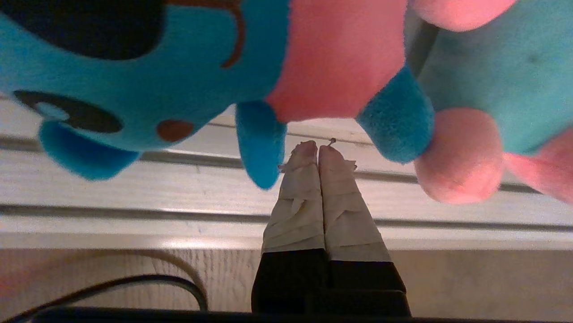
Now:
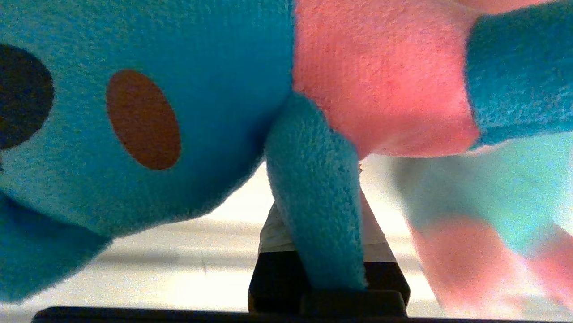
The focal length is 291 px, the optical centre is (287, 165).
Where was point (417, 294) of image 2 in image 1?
[405, 211]
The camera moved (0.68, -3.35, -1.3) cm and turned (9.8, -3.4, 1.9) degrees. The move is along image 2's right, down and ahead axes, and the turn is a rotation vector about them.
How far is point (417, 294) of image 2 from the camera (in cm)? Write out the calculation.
Same point in image 1: (405, 211)
Lens distortion: small
Corrected for the turn = (405, 211) rotated by (-9.8, 3.4, -1.9) degrees = (434, 261)
Shift in y = 261 - 294 = -33 px
Pixels from centre = 261 - 165 = 96 px
Depth = (focal length · move down - pixels from centre · move ahead) / shift = (291 · (-3.35) - 96 · (-1.3)) / (-33) = (-974.85 - (-124.8)) / (-33) = -850.05 / (-33) = 25.8 cm
